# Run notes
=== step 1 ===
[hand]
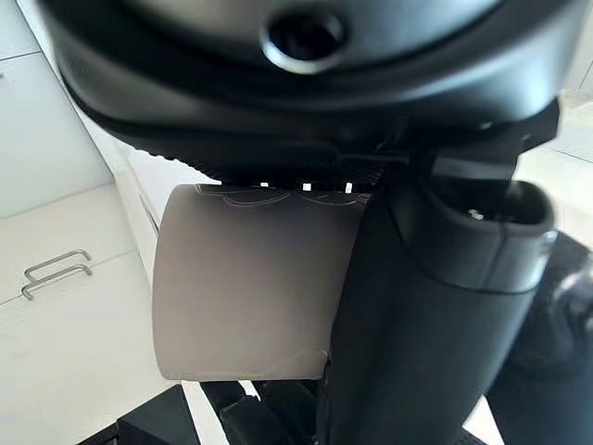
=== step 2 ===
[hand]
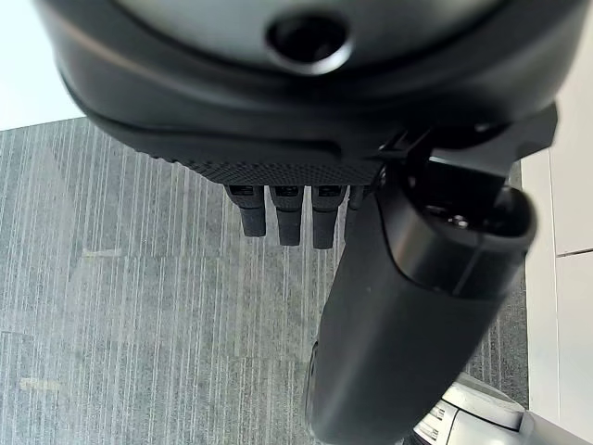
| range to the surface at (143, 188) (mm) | 714 |
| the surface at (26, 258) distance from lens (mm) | 790 |
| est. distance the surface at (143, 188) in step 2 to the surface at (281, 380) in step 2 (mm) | 570 |
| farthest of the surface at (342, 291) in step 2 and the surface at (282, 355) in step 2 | surface at (282, 355) in step 2 |
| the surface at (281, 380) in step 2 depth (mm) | 602 |
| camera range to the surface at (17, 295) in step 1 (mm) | 582 |
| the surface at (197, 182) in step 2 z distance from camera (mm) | 681 |
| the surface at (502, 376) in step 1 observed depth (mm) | 79 |
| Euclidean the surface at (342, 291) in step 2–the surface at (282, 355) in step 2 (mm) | 582 |
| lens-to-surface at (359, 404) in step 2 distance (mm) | 81 |
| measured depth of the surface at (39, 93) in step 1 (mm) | 730 |
